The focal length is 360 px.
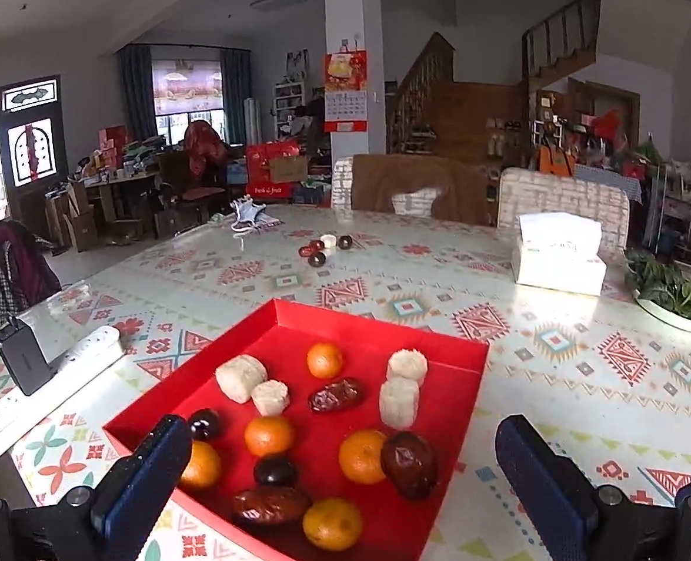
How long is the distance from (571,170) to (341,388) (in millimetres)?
2869

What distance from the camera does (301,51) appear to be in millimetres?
5717

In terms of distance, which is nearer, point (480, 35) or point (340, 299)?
point (340, 299)

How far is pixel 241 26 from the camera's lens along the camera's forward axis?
5060 millimetres

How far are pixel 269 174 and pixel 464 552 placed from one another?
2.914 metres

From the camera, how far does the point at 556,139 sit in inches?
93.14

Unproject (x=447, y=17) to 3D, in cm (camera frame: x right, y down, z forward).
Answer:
(146.9, -389.5, 412.9)

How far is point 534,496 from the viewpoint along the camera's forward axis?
7.3cm

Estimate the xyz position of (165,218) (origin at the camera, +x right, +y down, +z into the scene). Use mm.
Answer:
(-1817, -662, 3323)

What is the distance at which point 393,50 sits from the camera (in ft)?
15.267

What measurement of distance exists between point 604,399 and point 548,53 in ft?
16.750

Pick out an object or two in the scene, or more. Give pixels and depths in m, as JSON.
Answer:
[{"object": "white power strip", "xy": [46, 392], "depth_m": 0.257}, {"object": "patterned bench", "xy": [552, 362], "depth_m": 0.322}, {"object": "red tray", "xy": [455, 380], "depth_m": 0.304}, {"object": "tissue box", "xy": [558, 262], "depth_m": 0.452}]

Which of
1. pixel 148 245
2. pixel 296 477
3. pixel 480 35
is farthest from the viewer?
pixel 480 35

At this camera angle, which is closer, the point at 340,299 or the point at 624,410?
the point at 624,410

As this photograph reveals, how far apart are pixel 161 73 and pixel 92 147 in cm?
180.8

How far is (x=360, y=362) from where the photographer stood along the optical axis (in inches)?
13.17

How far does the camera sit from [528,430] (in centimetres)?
8.9

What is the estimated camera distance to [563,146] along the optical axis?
94.65 inches
